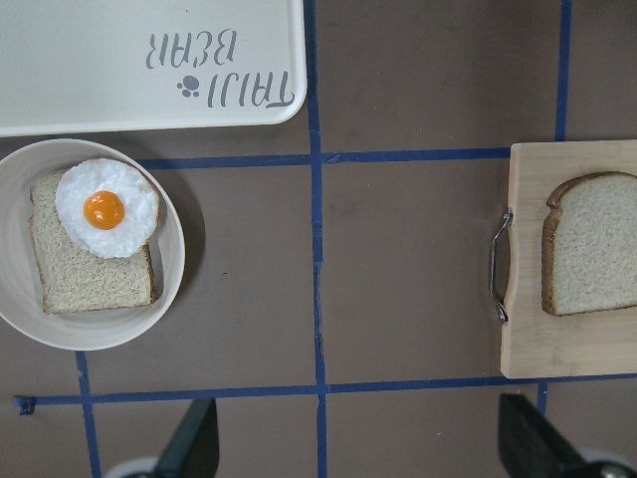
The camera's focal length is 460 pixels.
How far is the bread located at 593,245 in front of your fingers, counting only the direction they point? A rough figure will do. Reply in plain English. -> 11 inches.
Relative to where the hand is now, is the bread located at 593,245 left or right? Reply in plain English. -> It's right for the bread located at 593,245.
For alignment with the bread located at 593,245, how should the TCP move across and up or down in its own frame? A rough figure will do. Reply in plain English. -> Go 10 inches right and 1 inch up.
